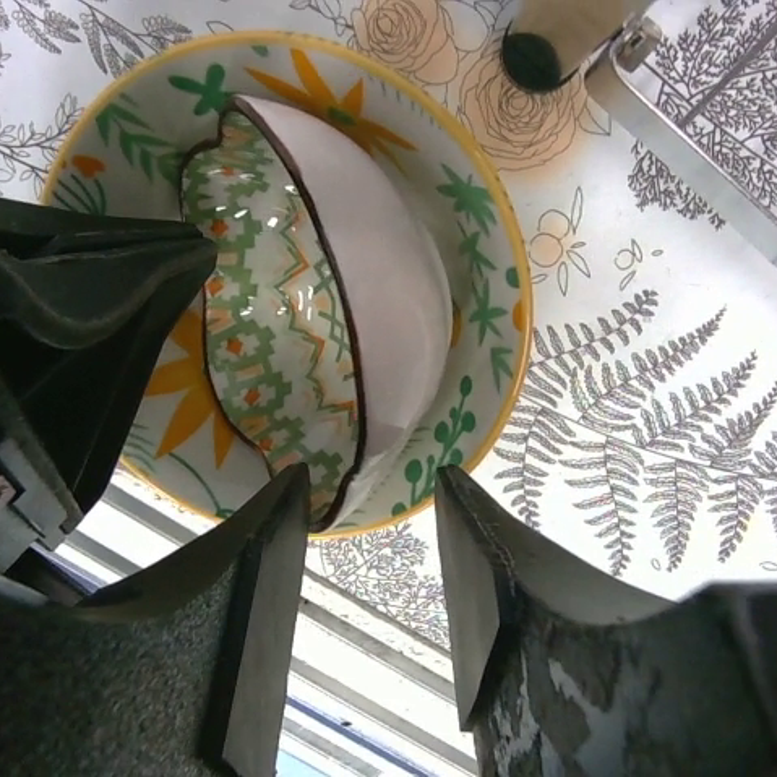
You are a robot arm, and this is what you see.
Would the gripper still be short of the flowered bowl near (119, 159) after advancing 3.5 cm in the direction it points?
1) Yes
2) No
1) Yes

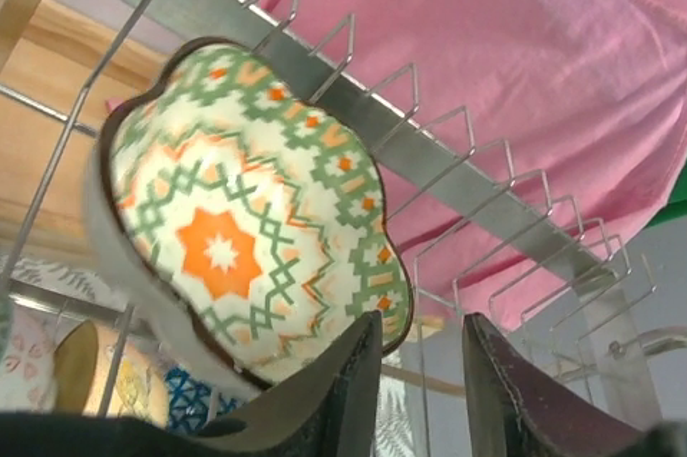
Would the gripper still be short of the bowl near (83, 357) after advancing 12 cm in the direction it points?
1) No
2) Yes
1) No

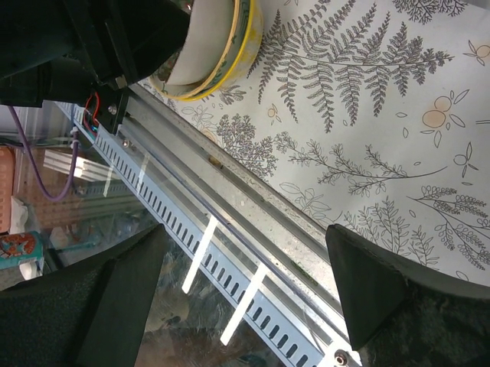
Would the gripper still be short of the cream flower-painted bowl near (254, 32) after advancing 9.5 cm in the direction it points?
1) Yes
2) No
1) Yes

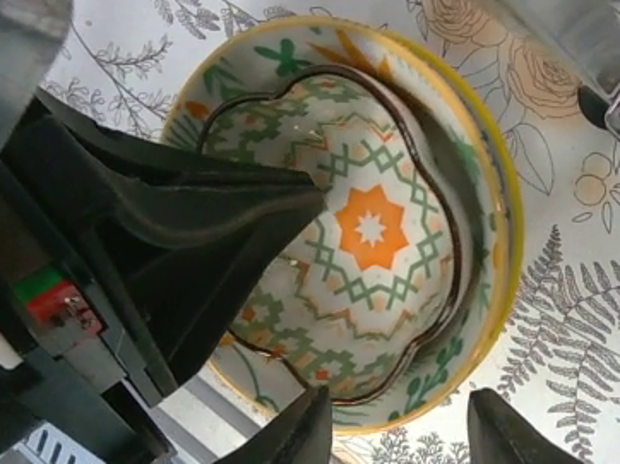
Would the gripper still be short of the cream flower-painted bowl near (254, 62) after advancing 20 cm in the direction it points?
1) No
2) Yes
1) No

